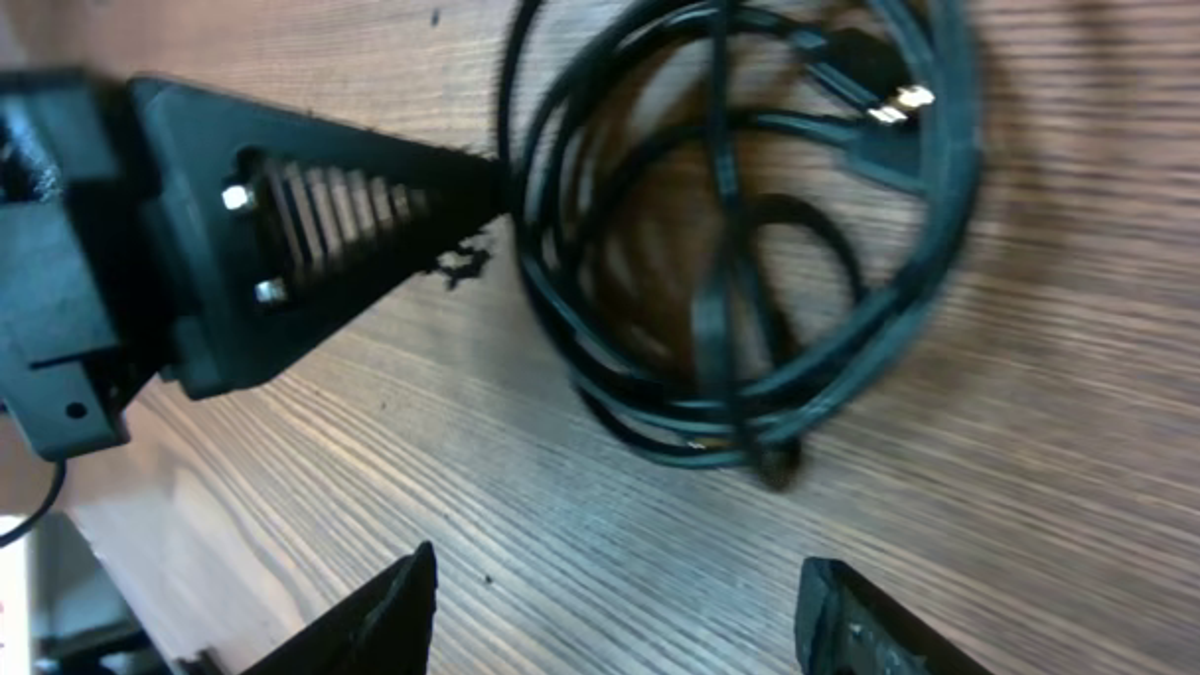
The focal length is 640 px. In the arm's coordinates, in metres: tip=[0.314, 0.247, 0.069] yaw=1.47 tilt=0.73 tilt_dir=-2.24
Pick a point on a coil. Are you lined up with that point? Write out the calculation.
Coil: pixel (750, 259)
Going straight down, the gripper lands at: (822, 479)
Offset right in the picture: about -0.020 m
Offset up in the picture: about 0.055 m
Picture right, in the arm's axes = (cos(yaw), sin(yaw)) = (cos(1.47), sin(1.47)) = (0.101, 0.995)
Picture up, in the arm's axes = (-sin(yaw), cos(yaw)) = (-0.995, 0.101)
Move = offset right * picture right + offset up * picture up = -0.020 * (0.101, 0.995) + 0.055 * (-0.995, 0.101) = (-0.057, -0.014) m
Goal = tip + move = (0.314, 0.247) + (-0.057, -0.014) = (0.257, 0.233) m
Length of the move = sqrt((-0.057)^2 + (-0.014)^2) = 0.059 m
Lined up (within 0.02 m)? 0.059 >= 0.02, so no
